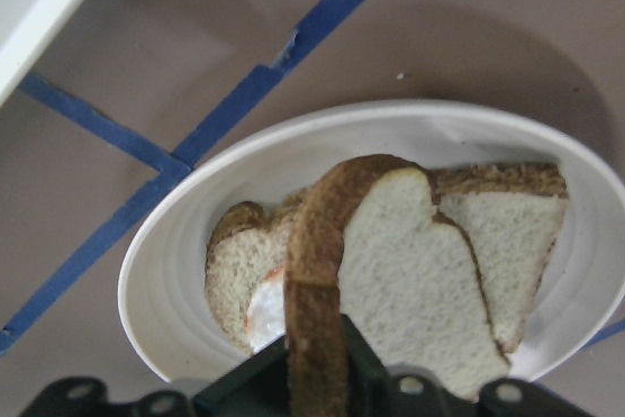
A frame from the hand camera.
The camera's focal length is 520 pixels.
Looking at the image, how far left or right of the fingertips is the bread @ x=510, y=207?
(1) left by 7.0 centimetres (2) right by 7.0 centimetres
=> 2
Looking at the image, how far left or right of the fingertips is the round off-white plate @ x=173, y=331?
(1) right by 5.6 centimetres (2) left by 5.6 centimetres
=> 2
what is distance of the bread @ x=510, y=207 to the camera
(1) 8.3 centimetres (2) 18.2 centimetres
=> 2
How far ahead of the fingertips, along the approach axis, is the round off-white plate?
(1) 3.5 centimetres (2) 6.7 centimetres (3) 12.6 centimetres (4) 1.9 centimetres
=> 2
